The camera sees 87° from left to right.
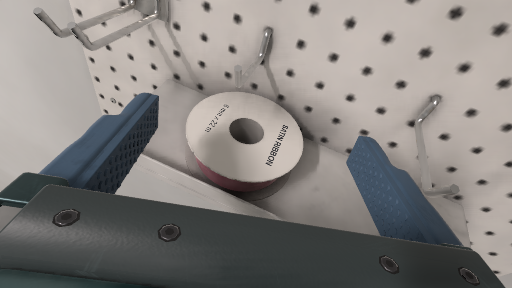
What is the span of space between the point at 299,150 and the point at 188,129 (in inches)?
3.28

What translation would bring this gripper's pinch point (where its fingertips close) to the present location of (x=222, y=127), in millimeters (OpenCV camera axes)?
(-27, -5, 50)

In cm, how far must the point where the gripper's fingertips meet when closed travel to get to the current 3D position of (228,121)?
6.1

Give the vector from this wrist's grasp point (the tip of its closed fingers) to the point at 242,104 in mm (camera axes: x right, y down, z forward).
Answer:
(-13, -25, 71)

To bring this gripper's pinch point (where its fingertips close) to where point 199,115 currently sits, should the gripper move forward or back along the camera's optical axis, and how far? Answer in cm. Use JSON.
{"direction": "forward", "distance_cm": 5.3}

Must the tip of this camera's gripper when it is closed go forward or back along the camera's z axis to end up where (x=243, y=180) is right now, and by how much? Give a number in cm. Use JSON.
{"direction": "forward", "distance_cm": 2.4}

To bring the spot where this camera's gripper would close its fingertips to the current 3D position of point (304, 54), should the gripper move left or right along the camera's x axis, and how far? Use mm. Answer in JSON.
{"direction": "right", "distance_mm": 34}

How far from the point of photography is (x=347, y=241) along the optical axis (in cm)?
6.6

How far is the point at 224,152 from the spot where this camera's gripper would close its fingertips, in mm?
45

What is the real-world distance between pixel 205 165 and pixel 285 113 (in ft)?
0.28

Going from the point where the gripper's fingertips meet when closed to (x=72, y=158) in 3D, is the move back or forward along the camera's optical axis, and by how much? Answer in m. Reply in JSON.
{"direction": "back", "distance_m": 0.065}

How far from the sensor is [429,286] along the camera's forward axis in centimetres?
6.0

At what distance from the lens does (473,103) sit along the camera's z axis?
0.18 metres

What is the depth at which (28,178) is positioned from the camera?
0.240 feet

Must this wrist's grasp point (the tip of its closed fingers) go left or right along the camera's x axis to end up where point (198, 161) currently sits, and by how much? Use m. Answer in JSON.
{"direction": "left", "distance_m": 0.045}

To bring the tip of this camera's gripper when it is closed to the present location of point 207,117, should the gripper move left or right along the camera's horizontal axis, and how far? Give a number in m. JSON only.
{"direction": "left", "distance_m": 0.039}

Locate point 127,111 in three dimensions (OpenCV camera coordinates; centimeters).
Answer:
(-5.7, -1.4, 12.0)

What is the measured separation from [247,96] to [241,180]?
0.278 feet

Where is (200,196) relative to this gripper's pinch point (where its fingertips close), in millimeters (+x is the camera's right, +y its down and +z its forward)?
(-42, 46, 46)

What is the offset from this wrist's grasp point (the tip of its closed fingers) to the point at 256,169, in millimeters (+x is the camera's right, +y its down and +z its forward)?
(-1, 25, 32)
